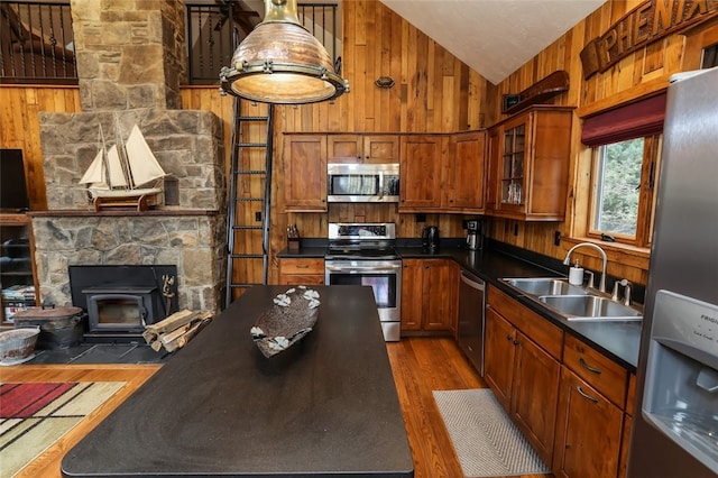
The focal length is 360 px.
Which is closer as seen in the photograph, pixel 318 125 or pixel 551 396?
pixel 551 396

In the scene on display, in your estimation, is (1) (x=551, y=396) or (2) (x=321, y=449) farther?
(1) (x=551, y=396)

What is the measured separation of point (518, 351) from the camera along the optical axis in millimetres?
2242

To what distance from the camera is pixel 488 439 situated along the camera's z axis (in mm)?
2297

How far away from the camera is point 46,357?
11.0ft

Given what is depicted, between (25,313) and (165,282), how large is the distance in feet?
4.20

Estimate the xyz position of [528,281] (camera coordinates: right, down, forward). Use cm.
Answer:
(121, 30, 259)

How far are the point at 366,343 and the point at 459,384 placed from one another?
1794mm

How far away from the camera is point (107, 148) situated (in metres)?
3.67

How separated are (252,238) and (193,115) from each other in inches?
56.5

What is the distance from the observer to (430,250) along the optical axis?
13.0 feet

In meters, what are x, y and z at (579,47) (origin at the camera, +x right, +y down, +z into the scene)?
(1.57, -1.37, 2.59)

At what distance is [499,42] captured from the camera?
10.8 feet

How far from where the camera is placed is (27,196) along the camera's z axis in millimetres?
3900

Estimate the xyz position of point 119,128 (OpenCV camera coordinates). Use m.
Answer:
(-2.42, -1.11, 3.65)

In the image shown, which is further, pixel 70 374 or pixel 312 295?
pixel 70 374

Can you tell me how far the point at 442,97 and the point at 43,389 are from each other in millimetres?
4571

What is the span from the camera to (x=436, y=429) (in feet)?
7.82

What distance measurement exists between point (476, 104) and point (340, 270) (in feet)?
7.93

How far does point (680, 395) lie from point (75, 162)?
4.82 metres

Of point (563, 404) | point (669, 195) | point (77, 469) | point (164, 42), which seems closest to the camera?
point (77, 469)

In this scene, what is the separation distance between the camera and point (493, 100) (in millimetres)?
4023

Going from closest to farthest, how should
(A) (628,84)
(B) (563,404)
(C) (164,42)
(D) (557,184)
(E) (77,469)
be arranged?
1. (E) (77,469)
2. (B) (563,404)
3. (A) (628,84)
4. (D) (557,184)
5. (C) (164,42)
